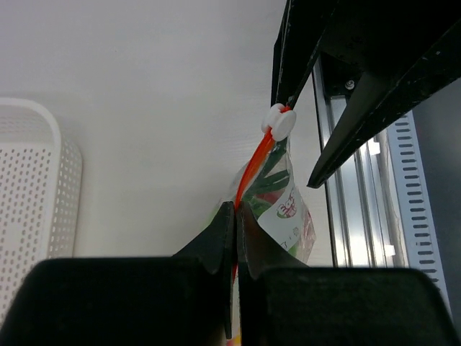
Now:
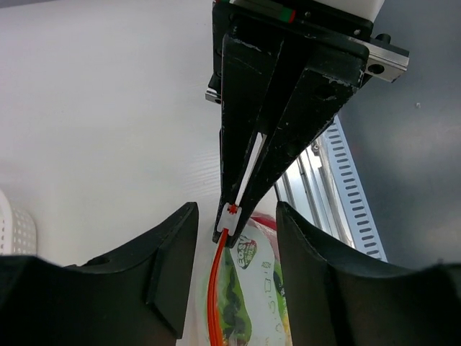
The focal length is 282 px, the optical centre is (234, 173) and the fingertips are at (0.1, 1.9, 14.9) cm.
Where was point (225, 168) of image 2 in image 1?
[283, 77]
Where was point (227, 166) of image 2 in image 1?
[286, 75]
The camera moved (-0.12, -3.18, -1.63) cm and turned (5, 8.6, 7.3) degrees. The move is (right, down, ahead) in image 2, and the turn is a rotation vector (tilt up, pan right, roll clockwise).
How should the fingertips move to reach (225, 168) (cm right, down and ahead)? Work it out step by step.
Match in image 1: (283, 77)
Lens distortion: small
With the camera's turn undone = (283, 77) rotated by (-5, -8.6, -7.3) degrees = (229, 102)
Parallax in y = 102 - 168 = -66 px
Pixels from centre = 102 - 173 = -71 px
Depth = (focal length · move down - pixels from centre · move ahead) / parallax = (282 · (-3.18) - (-71) · (-1.63)) / (-66) = (-896.76 - 115.73) / (-66) = -1012.49 / (-66) = 15.3 cm
Right of the camera = (x - centre x) · depth / focal length = (225 - 234) · 15.3 / 282 = -0.5 cm
Down from the camera = (y - centre y) · depth / focal length = (168 - 173) · 15.3 / 282 = -0.3 cm
From the fingertips = (right, down, depth) - fingertips = (-0.5, -0.3, 15.3) - (0.1, 1.9, 14.9) = (-0.6, -2.2, 0.4) cm
Between the fingers? no
